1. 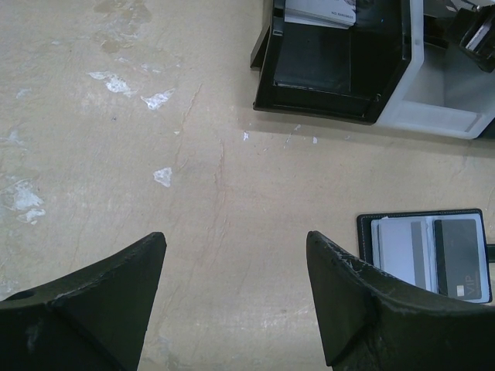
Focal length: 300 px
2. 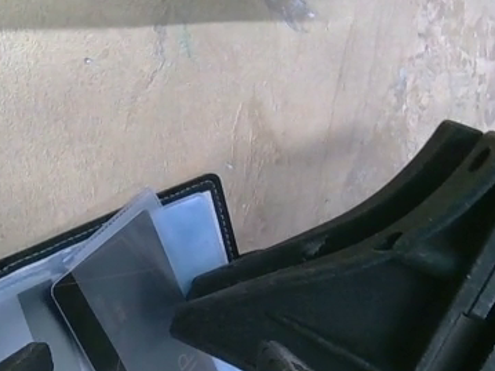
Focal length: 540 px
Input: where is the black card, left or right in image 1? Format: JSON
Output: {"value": "right"}
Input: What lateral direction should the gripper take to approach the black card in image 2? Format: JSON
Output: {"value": "left"}
